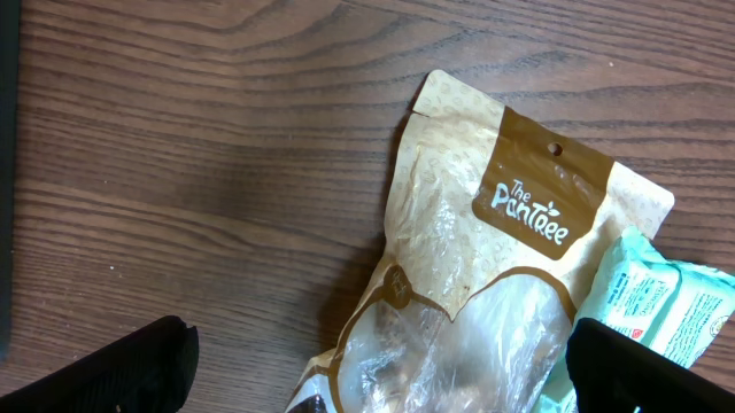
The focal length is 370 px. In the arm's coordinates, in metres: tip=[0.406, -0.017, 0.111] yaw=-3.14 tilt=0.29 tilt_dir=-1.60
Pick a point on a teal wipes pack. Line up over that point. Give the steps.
Teal wipes pack: pixel (659, 298)
Going straight down, the gripper lands at: (365, 233)
Gap right in the image ≈ 0.144 m
Gap up in the image ≈ -0.023 m
Image right, in the arm's axes = (cos(yaw), sin(yaw)) = (cos(-3.14), sin(-3.14)) = (-1.000, -0.002)
Image up, in the arm's axes = (-sin(yaw), cos(yaw)) = (0.002, -1.000)
Move = gap right · image right + gap up · image up = 0.144 · (-1.000, -0.002) + (-0.023) · (0.002, -1.000) = (-0.144, 0.023) m
New position = tip + move = (0.406, -0.017) + (-0.144, 0.023) = (0.262, 0.006) m
Length of the move = √((-0.144)² + 0.023²) = 0.146 m
Lined up before moving (within 0.02 m)? 0.146 ≥ 0.02, so no
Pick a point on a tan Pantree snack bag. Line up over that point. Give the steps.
Tan Pantree snack bag: pixel (513, 202)
Going straight down, the gripper lands at: (365, 233)
Gap right in the image ≈ 0.073 m
Gap up in the image ≈ 0.022 m
Image right, in the arm's axes = (cos(yaw), sin(yaw)) = (cos(-3.14), sin(-3.14)) = (-1.000, -0.002)
Image up, in the arm's axes = (-sin(yaw), cos(yaw)) = (0.002, -1.000)
Move = gap right · image right + gap up · image up = 0.073 · (-1.000, -0.002) + 0.022 · (0.002, -1.000) = (-0.073, -0.022) m
New position = tip + move = (0.406, -0.017) + (-0.073, -0.022) = (0.333, -0.039) m
Length of the move = √((-0.073)² + (-0.022)²) = 0.076 m
Lined up before moving (within 0.02 m)? 0.076 ≥ 0.02, so no
